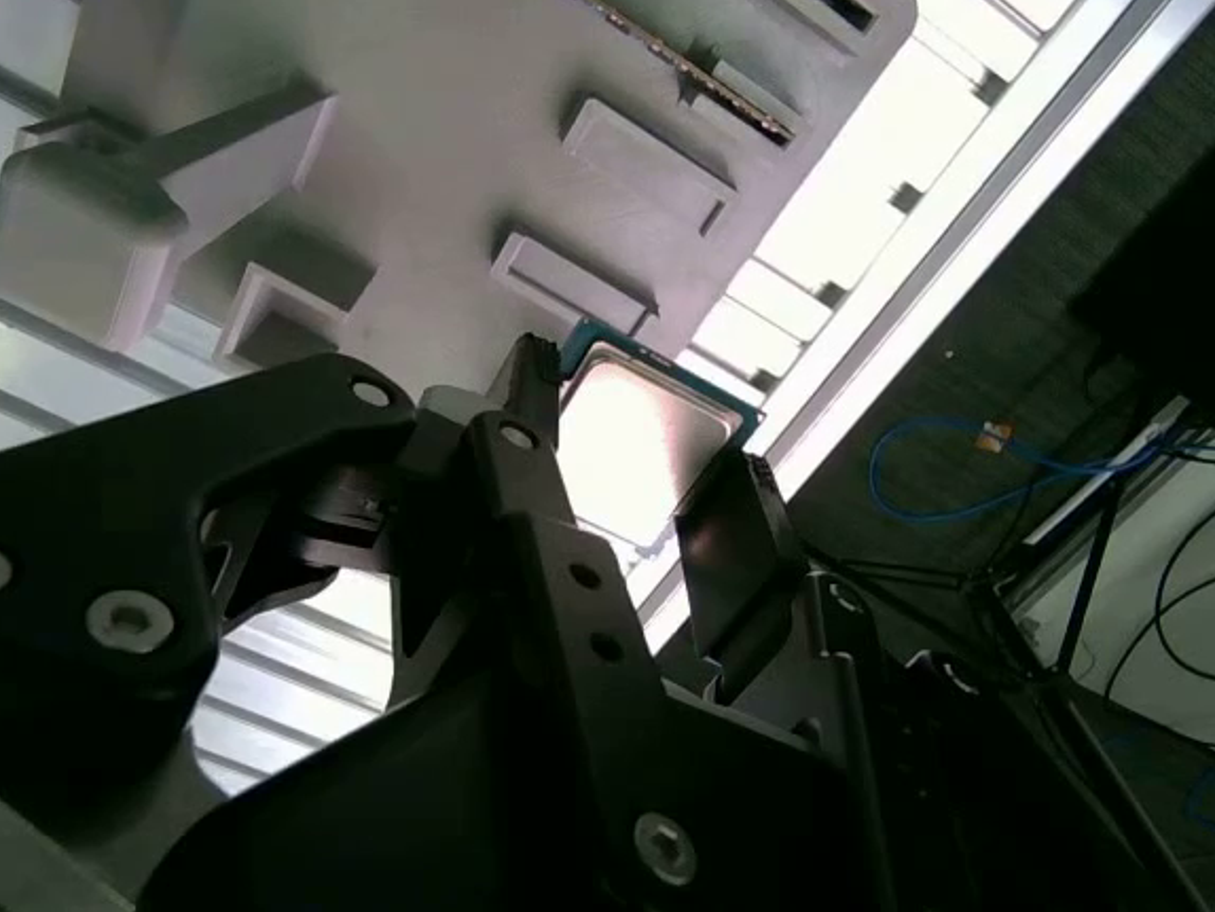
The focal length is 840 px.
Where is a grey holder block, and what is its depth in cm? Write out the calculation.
Pixel: (606, 138)
Edge pixels: (574, 120), (721, 212)
Apparent size = √((721 - 574)² + (212 - 120)²) = 173 px
True size ≈ 5.5 cm
Distance from the camera = focal length · true size / apparent size = 840 · 5.5 / 173 = 26.7 cm
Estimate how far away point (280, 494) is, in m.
0.100
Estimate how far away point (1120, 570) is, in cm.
124.5
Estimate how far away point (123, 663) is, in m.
0.064
